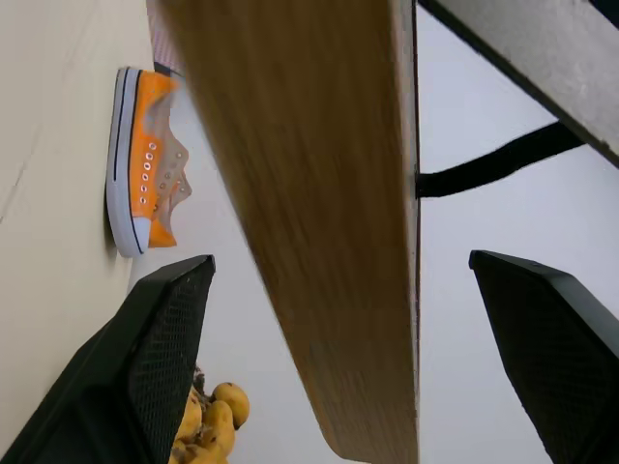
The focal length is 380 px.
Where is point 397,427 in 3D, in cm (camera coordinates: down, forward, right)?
(6.3, 12.2, 3.0)

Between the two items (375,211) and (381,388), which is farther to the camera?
(381,388)

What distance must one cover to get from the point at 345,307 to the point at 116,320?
0.153 feet

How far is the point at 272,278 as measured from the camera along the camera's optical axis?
0.08m

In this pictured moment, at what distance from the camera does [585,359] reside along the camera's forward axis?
0.200 feet

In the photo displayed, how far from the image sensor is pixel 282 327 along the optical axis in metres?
0.10

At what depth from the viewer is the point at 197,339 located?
96 mm

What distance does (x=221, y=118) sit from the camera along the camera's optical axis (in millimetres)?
66

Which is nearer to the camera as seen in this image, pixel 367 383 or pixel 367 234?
pixel 367 234

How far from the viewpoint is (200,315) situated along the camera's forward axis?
0.326 feet

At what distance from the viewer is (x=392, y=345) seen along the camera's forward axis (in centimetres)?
9.1

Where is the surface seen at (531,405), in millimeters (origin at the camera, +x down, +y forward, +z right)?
(35, 77, 46)

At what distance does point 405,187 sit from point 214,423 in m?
0.45

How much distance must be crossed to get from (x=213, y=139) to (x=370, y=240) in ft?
0.11

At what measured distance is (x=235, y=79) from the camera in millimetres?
61

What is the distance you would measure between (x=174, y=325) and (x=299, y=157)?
41 millimetres

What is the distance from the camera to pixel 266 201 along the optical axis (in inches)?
2.84

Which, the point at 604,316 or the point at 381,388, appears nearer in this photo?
the point at 604,316

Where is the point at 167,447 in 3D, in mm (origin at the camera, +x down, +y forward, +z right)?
(41, 71, -26)

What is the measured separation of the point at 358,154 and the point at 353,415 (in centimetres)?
9.1
